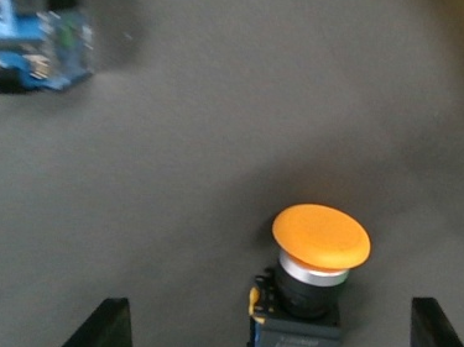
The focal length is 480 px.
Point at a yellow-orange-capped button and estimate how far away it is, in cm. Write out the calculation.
Position in the image: (321, 236)
Endpoints: (274, 221), (369, 253)
Apparent span = sqrt((369 - 274)**2 + (253 - 221)**2) = 100 px
Real span ~ 3.9 cm
Distance from the camera = focal length * real span / apparent span = 480 * 3.9 / 100 = 18.7 cm
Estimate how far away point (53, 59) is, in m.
0.150
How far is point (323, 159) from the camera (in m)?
0.200
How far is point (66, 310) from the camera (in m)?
0.212
